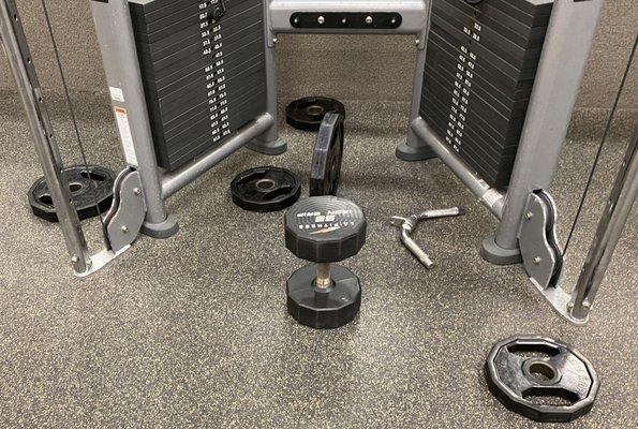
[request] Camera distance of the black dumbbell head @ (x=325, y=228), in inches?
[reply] 78.7 in
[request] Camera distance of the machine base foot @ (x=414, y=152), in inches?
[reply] 109.1 in
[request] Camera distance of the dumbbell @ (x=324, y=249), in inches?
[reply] 77.7 in
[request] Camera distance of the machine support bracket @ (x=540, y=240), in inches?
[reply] 87.1 in
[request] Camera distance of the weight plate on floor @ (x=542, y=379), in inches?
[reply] 80.1 in
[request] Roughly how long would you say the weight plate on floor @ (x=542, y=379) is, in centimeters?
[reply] 25.4 cm
